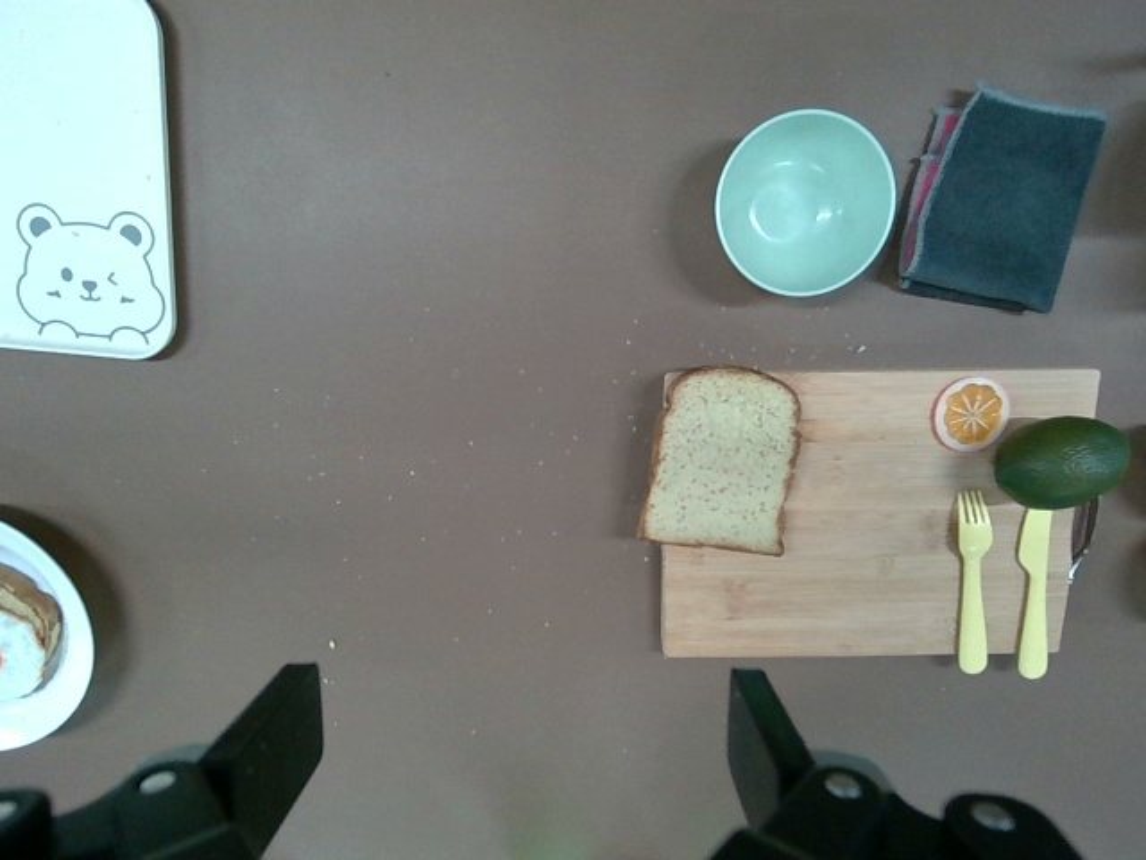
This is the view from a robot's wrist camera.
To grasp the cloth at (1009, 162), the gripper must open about 4.7 in.
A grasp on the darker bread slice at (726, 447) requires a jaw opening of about 4.2 in.
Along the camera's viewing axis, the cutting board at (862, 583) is 22.1 in out.
